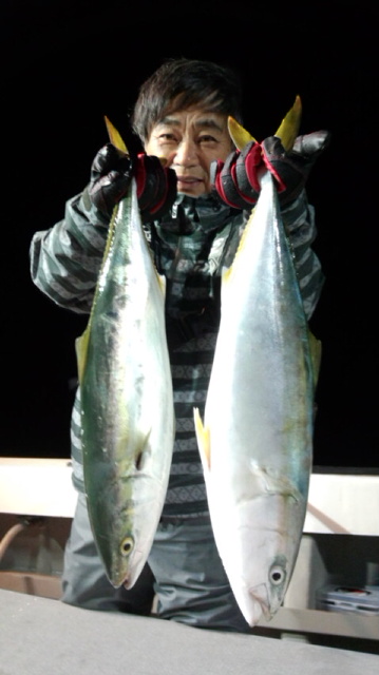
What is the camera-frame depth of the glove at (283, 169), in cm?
64.0
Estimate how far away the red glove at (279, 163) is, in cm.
64.0
